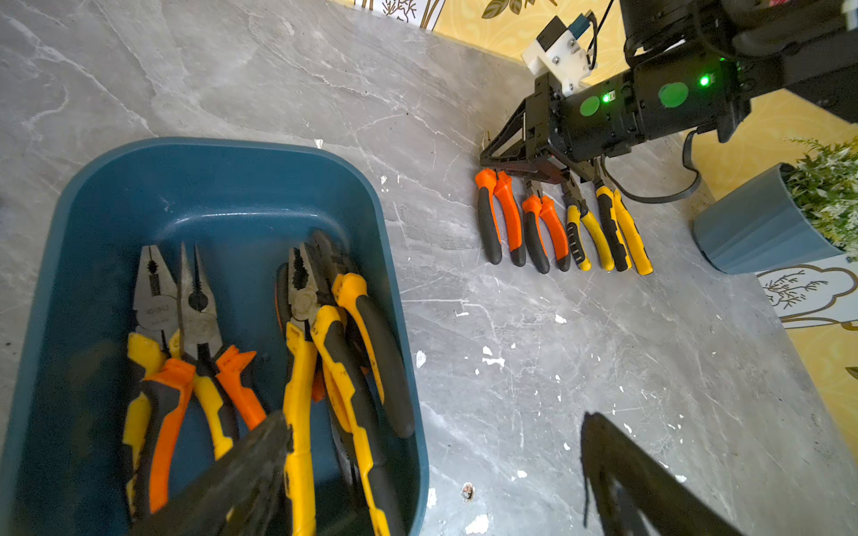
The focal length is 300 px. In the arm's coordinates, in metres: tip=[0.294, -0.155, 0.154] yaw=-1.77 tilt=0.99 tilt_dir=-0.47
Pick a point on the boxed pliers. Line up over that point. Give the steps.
Boxed pliers: pixel (301, 325)
Where the gripper would land: (375, 424)
Offset right in the image ≈ -0.046 m
Offset up in the image ≈ 0.052 m
Image right, in the arm's axes = (cos(yaw), sin(yaw)) = (cos(-1.77), sin(-1.77)) = (-0.198, -0.980)
Image up, in the arm's axes = (-sin(yaw), cos(yaw)) = (0.980, -0.198)
Move = offset right · image right + offset up · image up = -0.046 · (-0.198, -0.980) + 0.052 · (0.980, -0.198) = (0.060, 0.035) m
New position = tip + move = (0.294, -0.155) + (0.060, 0.035) = (0.354, -0.120) m
Distance to move = √(0.060² + 0.035²) = 0.069 m
Lined up before the move (within 0.02 m)? 0.069 ≥ 0.02, so no
